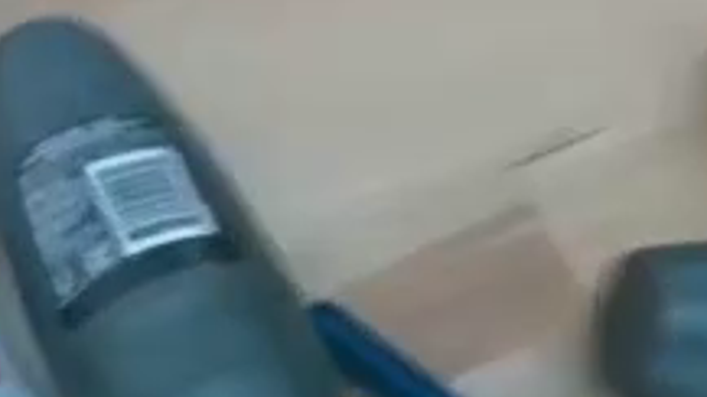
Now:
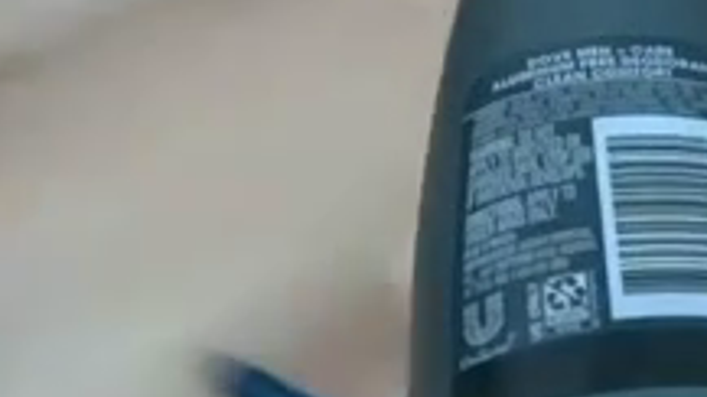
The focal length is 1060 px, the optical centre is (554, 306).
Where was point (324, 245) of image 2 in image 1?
[471, 160]
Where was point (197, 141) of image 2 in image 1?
[353, 11]
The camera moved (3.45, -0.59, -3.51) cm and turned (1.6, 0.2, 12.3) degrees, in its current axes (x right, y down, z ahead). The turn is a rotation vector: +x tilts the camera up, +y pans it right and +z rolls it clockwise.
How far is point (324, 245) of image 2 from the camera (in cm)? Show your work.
Match in image 1: (471, 160)
Lens distortion: small
Corrected for the turn = (471, 160) rotated by (-1.6, -0.2, -12.3) degrees = (442, 211)
Shift in x = 442 - 324 = 118 px
Pixels from centre = 442 - 554 = -112 px
Depth = (focal length * move right - pixels from centre * move ahead) / shift = (1060 * 3.45 - (-112) * (-3.51)) / 118 = (3657 - 393.12) / 118 = 3263.88 / 118 = 27.7 cm
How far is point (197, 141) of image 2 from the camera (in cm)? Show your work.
Match in image 1: (353, 11)
Lens distortion: small
Corrected for the turn = (353, 11) rotated by (-1.6, -0.2, -12.3) degrees = (296, 92)
Shift in x = 296 - 197 = 99 px
Pixels from centre = 296 - 554 = -258 px
Depth = (focal length * move right - pixels from centre * move ahead) / shift = (1060 * 3.45 - (-258) * (-3.51)) / 99 = (3657 - 905.58) / 99 = 2751.42 / 99 = 27.8 cm
